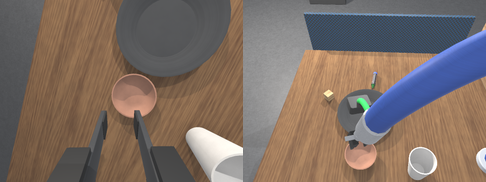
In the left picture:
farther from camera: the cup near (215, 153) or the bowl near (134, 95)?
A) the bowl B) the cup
A) the bowl

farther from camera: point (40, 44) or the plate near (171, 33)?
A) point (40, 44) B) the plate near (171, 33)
A) point (40, 44)

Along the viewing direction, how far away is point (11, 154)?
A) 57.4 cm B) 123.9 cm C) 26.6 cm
B) 123.9 cm

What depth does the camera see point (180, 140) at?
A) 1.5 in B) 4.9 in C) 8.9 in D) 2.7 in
C) 8.9 in

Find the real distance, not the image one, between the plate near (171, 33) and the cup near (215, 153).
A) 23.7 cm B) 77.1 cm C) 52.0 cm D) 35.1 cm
A) 23.7 cm

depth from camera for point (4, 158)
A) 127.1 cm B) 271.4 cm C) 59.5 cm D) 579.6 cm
A) 127.1 cm

